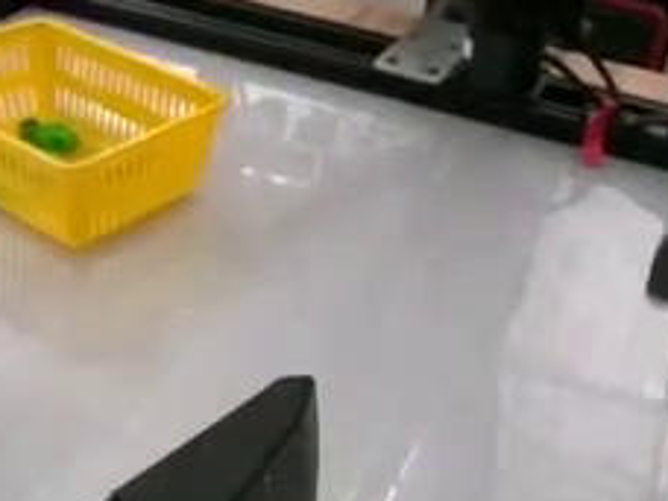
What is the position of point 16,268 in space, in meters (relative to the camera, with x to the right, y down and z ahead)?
(-0.150, 0.008, 0.465)

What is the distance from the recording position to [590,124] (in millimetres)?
614

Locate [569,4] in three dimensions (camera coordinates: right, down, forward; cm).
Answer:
(15.7, -16.3, 61.8)

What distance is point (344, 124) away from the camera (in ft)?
2.049

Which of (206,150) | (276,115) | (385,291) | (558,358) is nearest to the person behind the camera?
(558,358)

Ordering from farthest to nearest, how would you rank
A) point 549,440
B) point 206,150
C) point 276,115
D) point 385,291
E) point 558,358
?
point 276,115 → point 206,150 → point 385,291 → point 558,358 → point 549,440

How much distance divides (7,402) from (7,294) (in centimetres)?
7.3

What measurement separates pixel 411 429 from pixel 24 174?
0.223 meters

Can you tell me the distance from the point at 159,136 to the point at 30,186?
0.214 feet

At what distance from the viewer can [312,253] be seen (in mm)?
498

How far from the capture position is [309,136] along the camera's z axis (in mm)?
604

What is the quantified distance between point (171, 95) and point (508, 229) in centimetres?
20.2

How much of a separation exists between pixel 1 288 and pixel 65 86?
0.562 feet

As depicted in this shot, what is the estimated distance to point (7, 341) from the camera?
0.420 metres

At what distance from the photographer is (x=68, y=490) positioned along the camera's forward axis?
1.162 ft

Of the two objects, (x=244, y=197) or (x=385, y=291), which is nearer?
(x=385, y=291)

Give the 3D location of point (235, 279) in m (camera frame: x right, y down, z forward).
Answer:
(-0.047, 0.014, 0.472)

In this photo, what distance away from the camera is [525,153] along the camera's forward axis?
0.614 meters

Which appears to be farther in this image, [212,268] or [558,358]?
[212,268]

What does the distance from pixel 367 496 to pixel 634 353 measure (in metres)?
0.165

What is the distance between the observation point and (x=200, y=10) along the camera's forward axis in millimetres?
753

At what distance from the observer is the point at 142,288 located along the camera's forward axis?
0.461m

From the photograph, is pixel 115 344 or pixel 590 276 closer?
pixel 115 344
